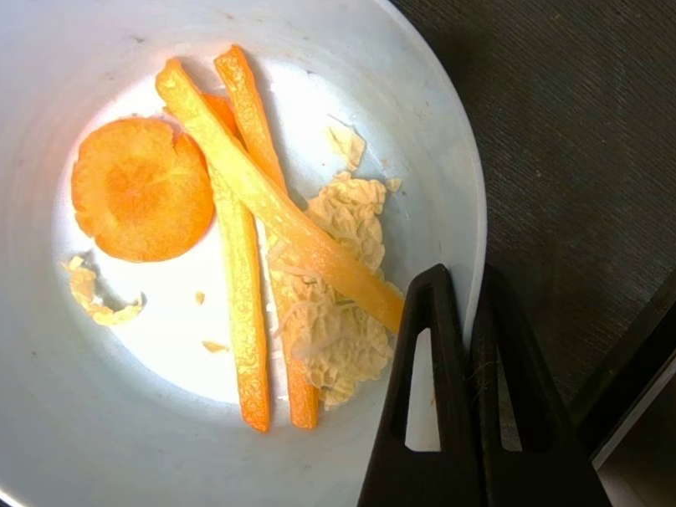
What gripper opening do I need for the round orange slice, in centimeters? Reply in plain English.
The width across the round orange slice works out to 3.5 cm.
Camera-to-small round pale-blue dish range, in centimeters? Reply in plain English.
The distance between the lens and the small round pale-blue dish is 13.1 cm.
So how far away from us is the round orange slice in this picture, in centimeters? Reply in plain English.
The distance between the lens and the round orange slice is 14.3 cm.
